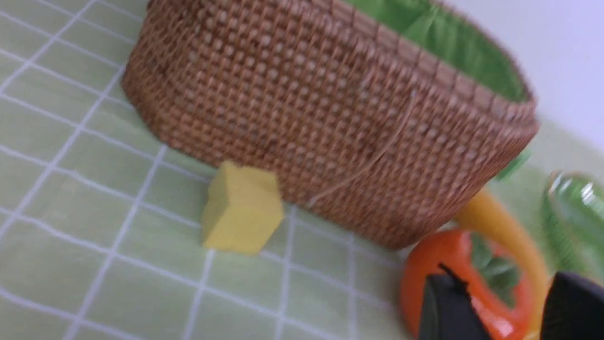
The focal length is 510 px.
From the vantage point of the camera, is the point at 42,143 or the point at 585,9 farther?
the point at 585,9

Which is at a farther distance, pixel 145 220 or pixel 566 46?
pixel 566 46

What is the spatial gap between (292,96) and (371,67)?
4.7cm

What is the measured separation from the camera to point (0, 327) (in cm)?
19.9

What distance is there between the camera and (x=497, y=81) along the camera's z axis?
0.397 metres

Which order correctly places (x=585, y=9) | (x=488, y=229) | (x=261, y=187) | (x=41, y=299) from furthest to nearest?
1. (x=585, y=9)
2. (x=488, y=229)
3. (x=261, y=187)
4. (x=41, y=299)

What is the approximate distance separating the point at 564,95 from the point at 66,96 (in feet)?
2.507

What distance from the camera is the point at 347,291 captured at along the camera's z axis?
1.062ft

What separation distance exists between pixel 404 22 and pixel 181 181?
23.3 cm

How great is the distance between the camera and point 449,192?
0.319 meters

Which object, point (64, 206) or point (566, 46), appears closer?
point (64, 206)

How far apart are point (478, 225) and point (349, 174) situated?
0.162 meters

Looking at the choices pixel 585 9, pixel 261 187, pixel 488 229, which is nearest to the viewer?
pixel 261 187

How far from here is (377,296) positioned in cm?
33.6

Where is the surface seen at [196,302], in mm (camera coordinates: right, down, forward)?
(-53, 67, 257)

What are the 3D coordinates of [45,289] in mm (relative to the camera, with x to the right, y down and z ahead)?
(-111, 51, 220)

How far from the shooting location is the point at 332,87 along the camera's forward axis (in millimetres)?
285

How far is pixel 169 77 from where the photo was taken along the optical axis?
1.030ft

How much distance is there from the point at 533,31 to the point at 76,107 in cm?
68.2

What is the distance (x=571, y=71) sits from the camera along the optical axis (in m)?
0.799

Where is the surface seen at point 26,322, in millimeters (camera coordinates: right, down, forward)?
(-111, 62, 205)

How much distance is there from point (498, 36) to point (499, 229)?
1.479ft

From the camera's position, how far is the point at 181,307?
9.81 inches
